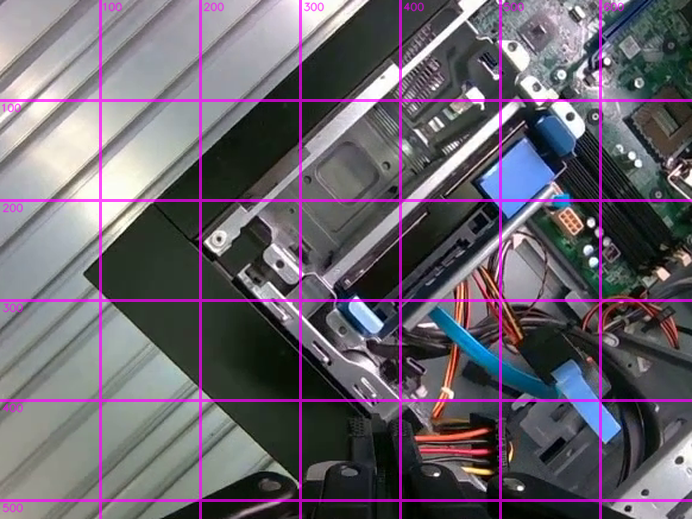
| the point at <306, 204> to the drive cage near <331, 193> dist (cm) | 2 |
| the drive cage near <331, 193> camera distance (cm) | 34 |
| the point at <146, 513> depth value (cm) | 35 |
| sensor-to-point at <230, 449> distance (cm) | 35 |
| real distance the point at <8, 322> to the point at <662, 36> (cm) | 51 |
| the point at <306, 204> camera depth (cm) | 34 |
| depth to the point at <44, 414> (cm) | 34 |
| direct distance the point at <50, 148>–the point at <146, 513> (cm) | 27 |
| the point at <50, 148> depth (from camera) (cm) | 33 |
